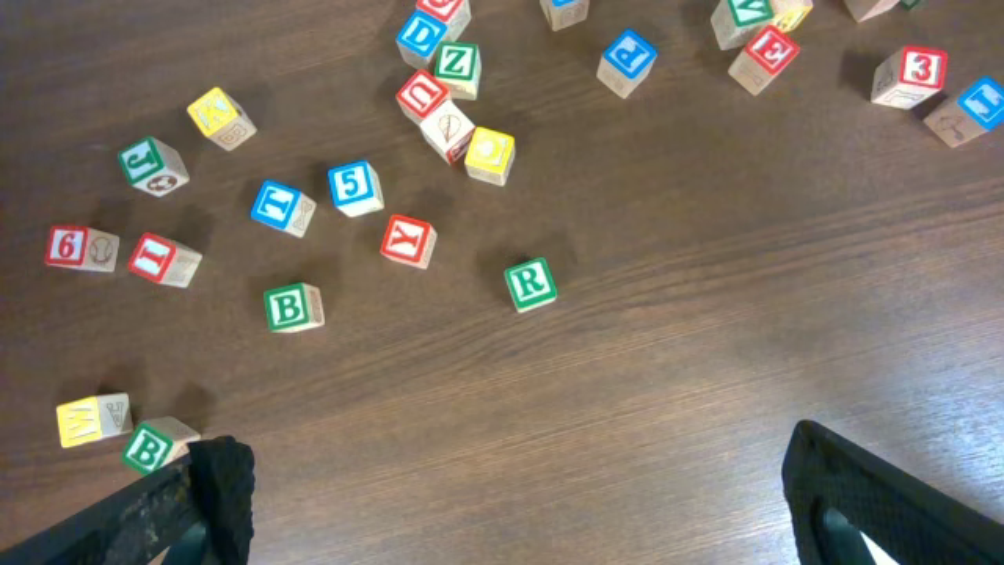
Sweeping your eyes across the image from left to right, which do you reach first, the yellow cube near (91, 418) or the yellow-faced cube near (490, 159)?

the yellow cube

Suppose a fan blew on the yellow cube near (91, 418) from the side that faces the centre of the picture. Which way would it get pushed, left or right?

left

